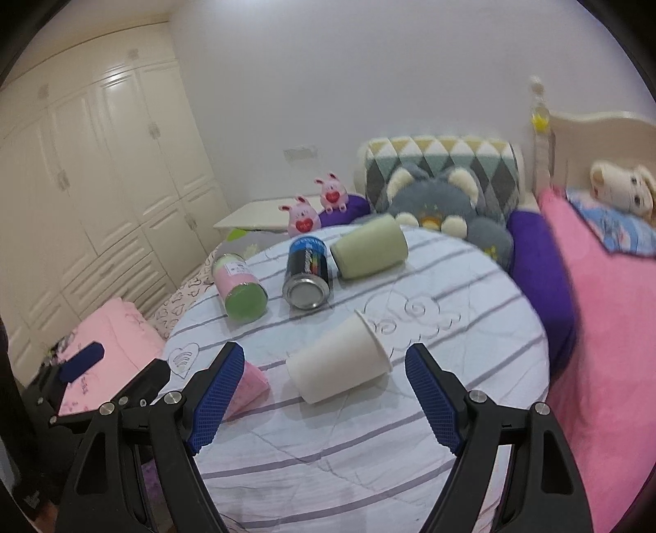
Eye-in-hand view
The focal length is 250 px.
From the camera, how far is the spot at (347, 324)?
I'd say 22.9 cm.
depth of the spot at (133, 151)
126.0 cm from the camera.
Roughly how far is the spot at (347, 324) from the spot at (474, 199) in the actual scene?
My estimate is 80.1 cm.
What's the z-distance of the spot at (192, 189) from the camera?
The depth is 175.9 cm.
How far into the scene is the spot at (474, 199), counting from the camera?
About 74.6 cm.
